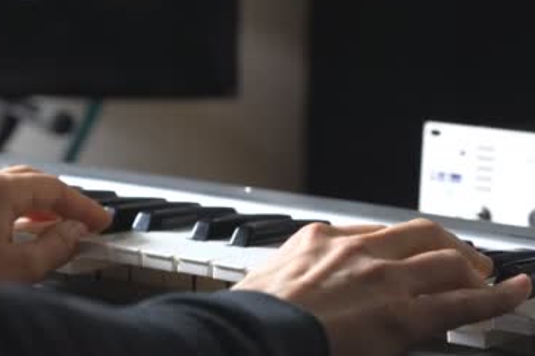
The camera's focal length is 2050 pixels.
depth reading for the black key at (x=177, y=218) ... 1146 millimetres.
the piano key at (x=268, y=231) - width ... 12 millimetres.
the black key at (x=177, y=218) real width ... 11 millimetres.
